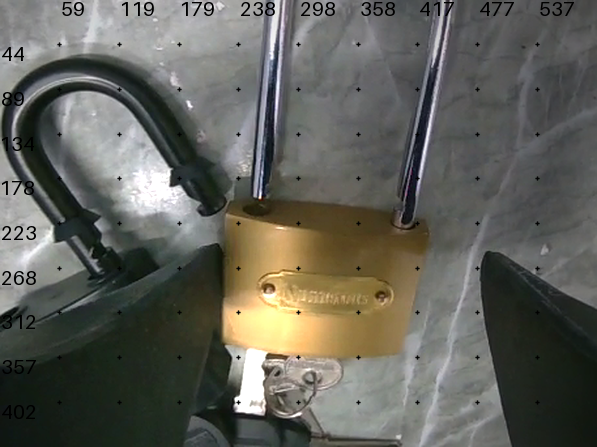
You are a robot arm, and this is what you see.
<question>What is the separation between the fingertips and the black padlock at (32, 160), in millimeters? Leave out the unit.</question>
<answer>87</answer>
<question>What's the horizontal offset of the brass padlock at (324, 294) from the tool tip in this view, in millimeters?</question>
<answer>7 left</answer>
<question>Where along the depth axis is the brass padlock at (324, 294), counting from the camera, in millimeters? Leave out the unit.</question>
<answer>146</answer>
